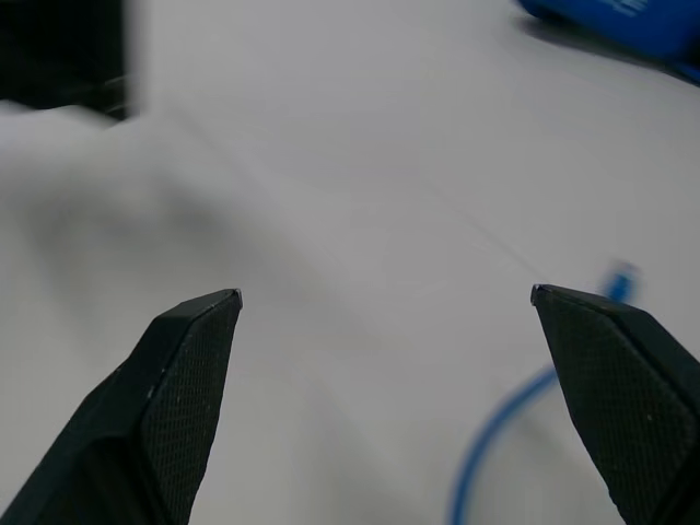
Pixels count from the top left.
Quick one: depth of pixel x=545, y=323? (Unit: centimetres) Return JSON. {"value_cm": 9.7}
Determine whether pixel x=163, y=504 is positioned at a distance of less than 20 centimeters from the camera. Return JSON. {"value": true}
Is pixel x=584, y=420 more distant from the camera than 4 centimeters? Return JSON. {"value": true}
